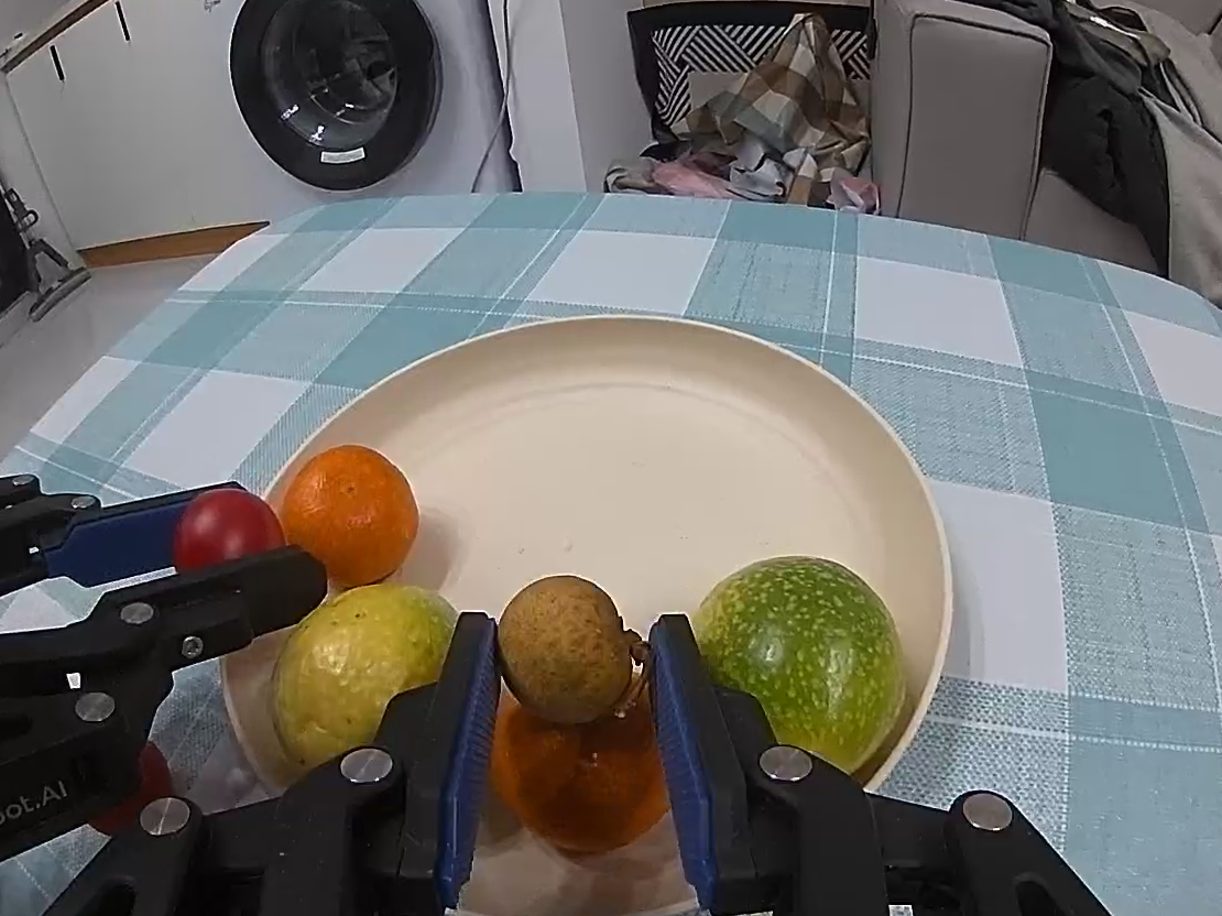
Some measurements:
Prompt: If this photo were mirrored left-to-right, would the small brown fruit @ [560, 633] appear on the left or right of the red tomato @ [224, 524]?
Response: Left

Prompt: Is the x-value of the red tomato @ [224, 524] larger than that of the small brown fruit @ [560, 633] in the image?
Response: No

Prompt: Swinging the camera right or left: which one points it more at the washing machine @ [347, 22]?
Response: Left

